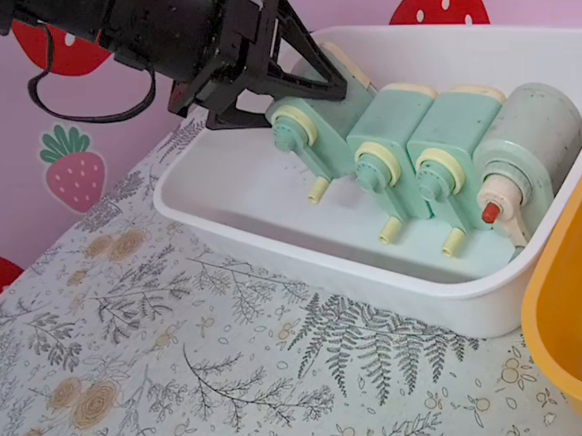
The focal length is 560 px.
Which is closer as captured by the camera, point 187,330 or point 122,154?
point 187,330

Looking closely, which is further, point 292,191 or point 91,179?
point 91,179

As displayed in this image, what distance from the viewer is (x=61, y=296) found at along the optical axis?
625mm

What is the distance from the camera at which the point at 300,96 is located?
43.7 cm

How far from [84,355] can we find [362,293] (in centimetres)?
27.9

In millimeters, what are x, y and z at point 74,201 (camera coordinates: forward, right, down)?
(755, -240, -13)

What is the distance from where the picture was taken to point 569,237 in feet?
0.91

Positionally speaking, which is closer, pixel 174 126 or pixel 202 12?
pixel 202 12

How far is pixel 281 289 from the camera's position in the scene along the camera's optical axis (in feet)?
1.56

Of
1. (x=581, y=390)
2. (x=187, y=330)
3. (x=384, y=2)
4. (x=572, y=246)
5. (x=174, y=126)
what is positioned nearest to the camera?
(x=581, y=390)

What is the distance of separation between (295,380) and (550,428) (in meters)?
0.18

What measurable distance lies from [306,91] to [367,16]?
351 mm

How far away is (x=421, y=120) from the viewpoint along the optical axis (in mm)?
399

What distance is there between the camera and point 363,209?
1.606ft

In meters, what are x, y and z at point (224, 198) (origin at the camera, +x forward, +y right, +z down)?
(0.570, -0.056, -0.015)

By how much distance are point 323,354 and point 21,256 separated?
0.45 m

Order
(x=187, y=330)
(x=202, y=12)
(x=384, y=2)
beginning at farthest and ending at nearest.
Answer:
1. (x=384, y=2)
2. (x=187, y=330)
3. (x=202, y=12)

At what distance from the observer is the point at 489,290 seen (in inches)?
11.12

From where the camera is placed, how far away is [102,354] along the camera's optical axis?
0.53 metres

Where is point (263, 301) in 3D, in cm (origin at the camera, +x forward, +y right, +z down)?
(47.5, -1.8, 6.5)

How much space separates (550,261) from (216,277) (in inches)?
12.77

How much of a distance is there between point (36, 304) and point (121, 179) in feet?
0.66

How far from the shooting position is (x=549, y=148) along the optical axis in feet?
1.05
